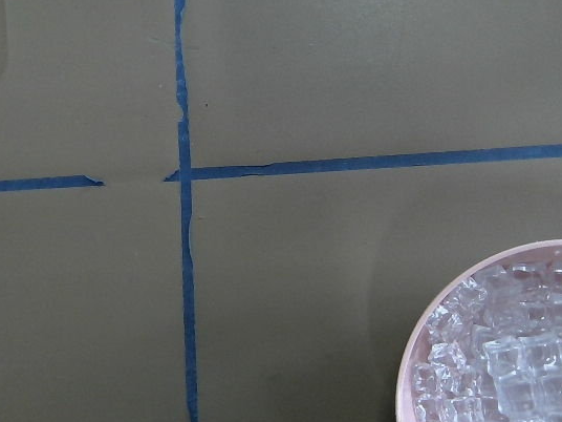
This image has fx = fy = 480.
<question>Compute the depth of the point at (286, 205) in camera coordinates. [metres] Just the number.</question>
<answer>0.401</answer>
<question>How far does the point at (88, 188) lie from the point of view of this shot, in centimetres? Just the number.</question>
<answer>42.8</answer>
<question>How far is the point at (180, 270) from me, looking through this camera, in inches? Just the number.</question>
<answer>16.3</answer>
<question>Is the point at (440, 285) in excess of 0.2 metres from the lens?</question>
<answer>yes</answer>
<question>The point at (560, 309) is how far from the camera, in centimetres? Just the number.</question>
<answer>32.0</answer>
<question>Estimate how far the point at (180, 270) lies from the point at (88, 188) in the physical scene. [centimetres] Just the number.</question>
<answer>11.0</answer>
